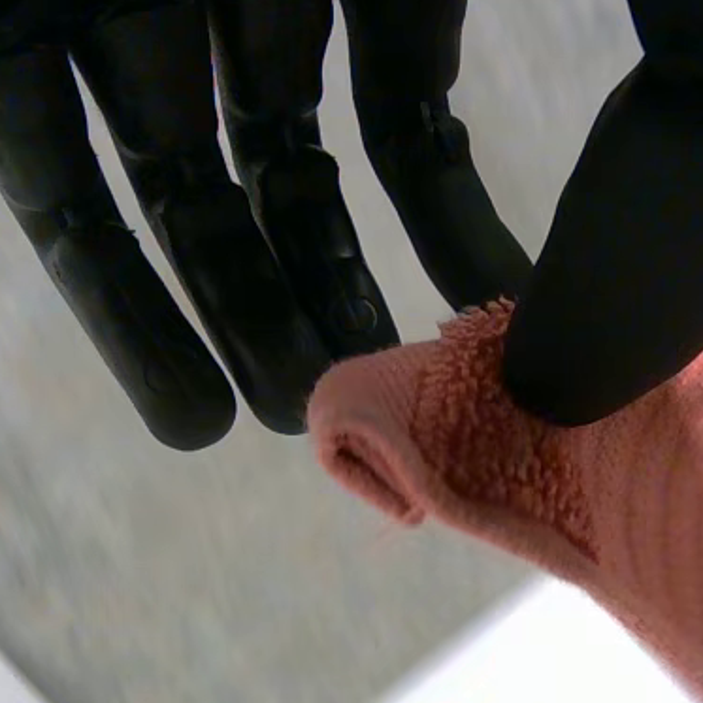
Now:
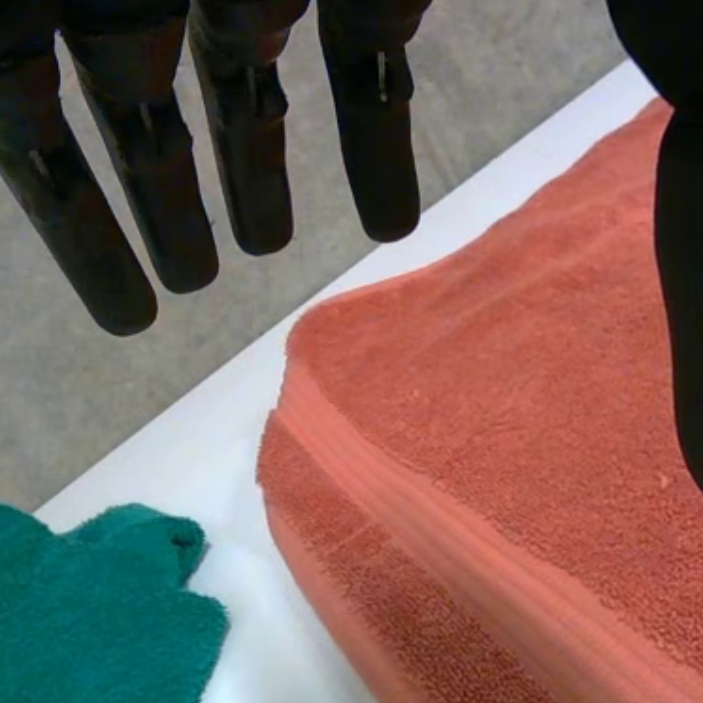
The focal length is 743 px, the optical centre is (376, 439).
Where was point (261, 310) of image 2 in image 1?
[472, 609]
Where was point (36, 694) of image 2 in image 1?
out of view
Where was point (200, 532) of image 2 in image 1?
out of view
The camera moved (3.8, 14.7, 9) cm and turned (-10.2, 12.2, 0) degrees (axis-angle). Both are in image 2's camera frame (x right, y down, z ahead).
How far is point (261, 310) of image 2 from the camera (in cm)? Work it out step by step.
In image 1: (472, 609)
Lens distortion: small
With the camera's turn undone = (472, 609) rotated by (10.2, -12.2, 0) degrees = (312, 473)
Parallax in y = 473 - 310 = 163 px
Pixels from centre = 473 - 439 = 34 px
Depth = (focal length * move down - pixels from centre * move ahead) / parallax = (743 * 14.7 - 34 * 9) / 163 = (10922.1 - 306) / 163 = 10616.1 / 163 = 65.1 cm
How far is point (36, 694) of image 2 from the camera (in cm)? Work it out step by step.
In image 1: out of view, so can't triangulate
Estimated depth ≈ 29.2 cm
